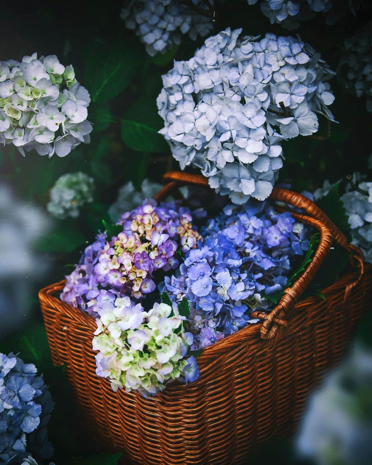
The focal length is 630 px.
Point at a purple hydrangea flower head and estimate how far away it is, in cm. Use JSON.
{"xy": [130, 256], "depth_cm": 70.1}
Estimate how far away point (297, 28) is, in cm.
74.7
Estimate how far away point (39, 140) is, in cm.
71.6
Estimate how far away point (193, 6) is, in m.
0.782
